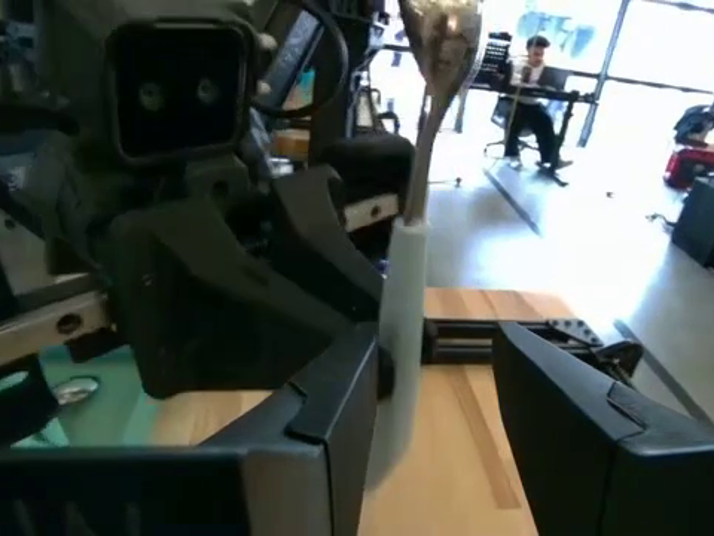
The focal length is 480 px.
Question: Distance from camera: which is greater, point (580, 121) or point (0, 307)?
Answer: point (580, 121)

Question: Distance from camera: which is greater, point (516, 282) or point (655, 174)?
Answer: point (655, 174)

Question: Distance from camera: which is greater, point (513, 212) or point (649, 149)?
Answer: point (649, 149)

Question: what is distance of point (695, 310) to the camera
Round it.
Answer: 2.5 meters

